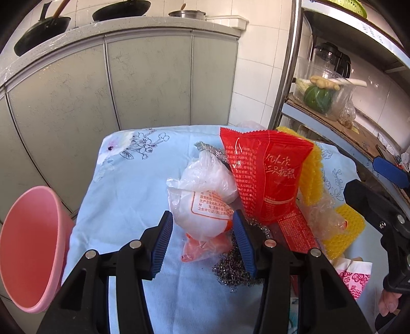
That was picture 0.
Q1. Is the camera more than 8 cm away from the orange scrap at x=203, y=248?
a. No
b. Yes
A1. b

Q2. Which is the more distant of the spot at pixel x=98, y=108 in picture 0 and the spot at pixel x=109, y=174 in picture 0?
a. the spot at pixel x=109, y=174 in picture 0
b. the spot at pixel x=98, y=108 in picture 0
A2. b

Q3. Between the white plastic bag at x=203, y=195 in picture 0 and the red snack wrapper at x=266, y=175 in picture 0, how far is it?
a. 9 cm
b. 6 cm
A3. b

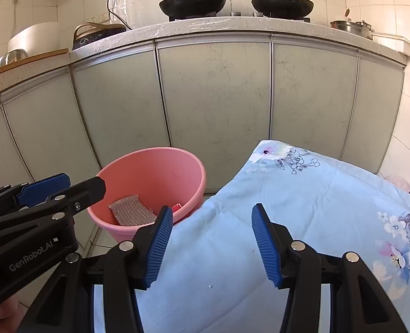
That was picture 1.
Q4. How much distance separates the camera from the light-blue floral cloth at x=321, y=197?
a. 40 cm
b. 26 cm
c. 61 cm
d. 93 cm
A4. b

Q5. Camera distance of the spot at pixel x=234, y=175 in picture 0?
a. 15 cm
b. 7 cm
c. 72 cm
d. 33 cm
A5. a

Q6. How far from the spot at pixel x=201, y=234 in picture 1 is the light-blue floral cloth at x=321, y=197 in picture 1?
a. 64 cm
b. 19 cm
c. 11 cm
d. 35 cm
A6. b

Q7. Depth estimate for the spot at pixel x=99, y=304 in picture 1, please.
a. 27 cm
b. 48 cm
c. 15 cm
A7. c

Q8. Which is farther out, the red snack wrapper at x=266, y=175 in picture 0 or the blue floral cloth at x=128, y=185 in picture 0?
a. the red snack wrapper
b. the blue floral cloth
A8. b

